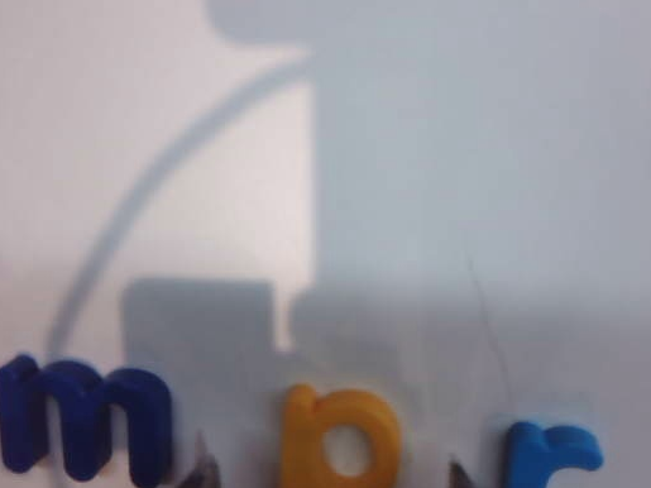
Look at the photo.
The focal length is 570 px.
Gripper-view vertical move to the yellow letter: Down
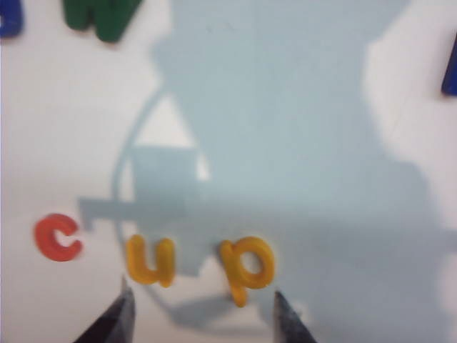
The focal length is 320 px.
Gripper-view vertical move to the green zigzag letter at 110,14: Up
